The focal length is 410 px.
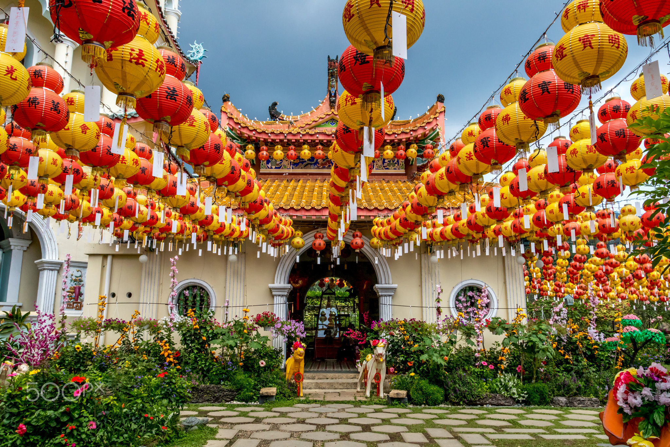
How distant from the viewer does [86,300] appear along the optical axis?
11.6m

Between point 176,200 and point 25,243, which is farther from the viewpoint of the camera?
point 25,243

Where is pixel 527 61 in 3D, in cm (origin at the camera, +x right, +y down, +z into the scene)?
(187, -157, 399)

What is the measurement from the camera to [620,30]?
2967mm

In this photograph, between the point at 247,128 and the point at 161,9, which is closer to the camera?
the point at 247,128

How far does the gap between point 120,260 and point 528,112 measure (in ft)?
38.4

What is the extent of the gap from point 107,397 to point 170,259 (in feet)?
15.3

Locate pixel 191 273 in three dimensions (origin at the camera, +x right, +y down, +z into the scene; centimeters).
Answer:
(-406, 142, 1164)

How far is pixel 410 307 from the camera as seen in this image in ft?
37.5

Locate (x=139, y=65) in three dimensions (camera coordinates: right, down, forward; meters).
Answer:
(-1.42, -1.15, 3.00)

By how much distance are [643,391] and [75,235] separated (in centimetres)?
1534

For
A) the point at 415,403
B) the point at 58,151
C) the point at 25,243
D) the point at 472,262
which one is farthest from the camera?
the point at 25,243

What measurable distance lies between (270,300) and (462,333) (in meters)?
5.22

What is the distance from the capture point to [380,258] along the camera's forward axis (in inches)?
456

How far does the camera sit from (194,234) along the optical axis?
9.80 meters

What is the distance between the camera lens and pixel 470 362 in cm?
890

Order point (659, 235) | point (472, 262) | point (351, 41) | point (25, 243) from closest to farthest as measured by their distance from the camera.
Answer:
point (351, 41), point (659, 235), point (472, 262), point (25, 243)

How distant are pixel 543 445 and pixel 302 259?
11.0 meters

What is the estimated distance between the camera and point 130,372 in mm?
5711

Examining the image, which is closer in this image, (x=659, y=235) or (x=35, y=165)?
(x=659, y=235)

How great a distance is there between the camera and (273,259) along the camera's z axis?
38.5 feet

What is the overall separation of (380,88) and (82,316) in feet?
40.0

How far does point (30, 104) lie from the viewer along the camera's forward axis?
3.94m
